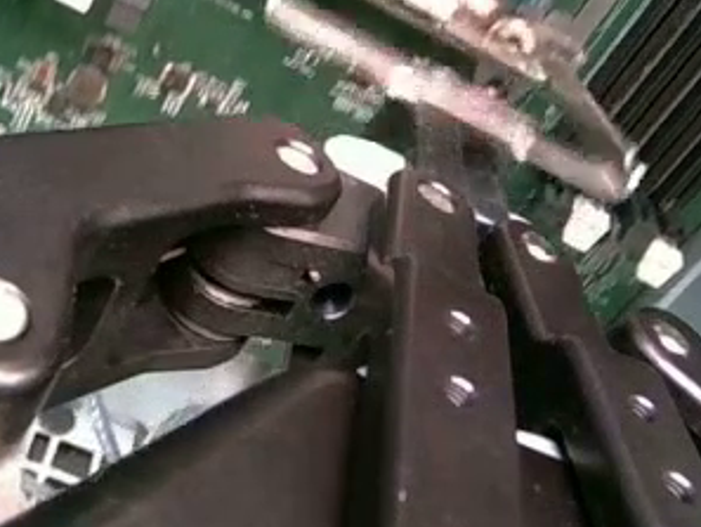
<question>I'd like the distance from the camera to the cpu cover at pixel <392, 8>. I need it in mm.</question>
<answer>It's roughly 183 millimeters from the lens.</answer>
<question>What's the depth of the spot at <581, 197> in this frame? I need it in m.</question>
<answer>Somewhere near 0.20 meters.</answer>
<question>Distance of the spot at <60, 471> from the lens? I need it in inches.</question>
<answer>Somewhere near 10 inches.</answer>
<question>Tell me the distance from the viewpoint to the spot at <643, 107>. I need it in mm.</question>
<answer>It's 199 millimeters away.</answer>
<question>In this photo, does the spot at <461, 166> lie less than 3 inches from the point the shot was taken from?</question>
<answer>no</answer>
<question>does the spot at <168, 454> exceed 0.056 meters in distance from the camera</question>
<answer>yes</answer>
